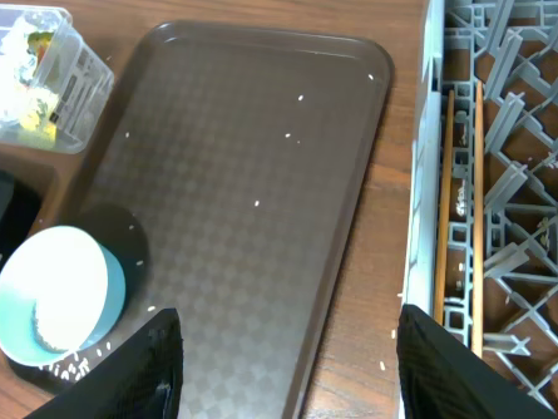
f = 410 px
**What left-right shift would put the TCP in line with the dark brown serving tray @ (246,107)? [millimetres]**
left by 50 millimetres

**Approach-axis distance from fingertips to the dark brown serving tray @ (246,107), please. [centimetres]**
36 centimetres

